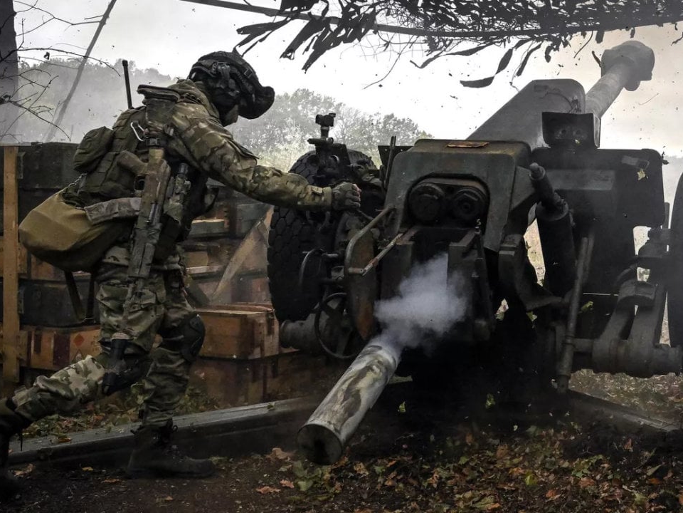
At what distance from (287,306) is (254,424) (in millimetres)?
768

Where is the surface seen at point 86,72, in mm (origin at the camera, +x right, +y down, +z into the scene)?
(-5576, -4021, 19415)

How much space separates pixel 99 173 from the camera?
410 cm

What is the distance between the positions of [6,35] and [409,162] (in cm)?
649

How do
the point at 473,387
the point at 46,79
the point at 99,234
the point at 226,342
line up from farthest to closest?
1. the point at 46,79
2. the point at 226,342
3. the point at 473,387
4. the point at 99,234

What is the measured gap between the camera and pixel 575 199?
478cm

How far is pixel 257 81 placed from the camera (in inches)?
177

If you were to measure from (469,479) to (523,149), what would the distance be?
166cm

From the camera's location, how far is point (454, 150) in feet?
14.6

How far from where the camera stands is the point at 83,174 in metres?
4.21

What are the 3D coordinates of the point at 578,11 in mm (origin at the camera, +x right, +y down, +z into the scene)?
(1593, -1646, 5995)

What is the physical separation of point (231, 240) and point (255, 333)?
4.27 feet

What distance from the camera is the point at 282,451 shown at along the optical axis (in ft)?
15.9

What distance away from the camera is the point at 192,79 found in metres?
4.42

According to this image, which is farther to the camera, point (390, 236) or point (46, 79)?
point (46, 79)

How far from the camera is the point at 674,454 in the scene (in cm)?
399

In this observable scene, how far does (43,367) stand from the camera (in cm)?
587

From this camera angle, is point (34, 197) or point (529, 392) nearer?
point (529, 392)

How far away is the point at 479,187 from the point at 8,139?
992cm

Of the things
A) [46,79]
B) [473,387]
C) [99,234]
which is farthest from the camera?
[46,79]

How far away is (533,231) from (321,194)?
13.5 metres

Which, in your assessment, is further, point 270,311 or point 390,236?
point 270,311

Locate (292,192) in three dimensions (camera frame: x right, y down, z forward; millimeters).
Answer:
(-226, -298, 4120)
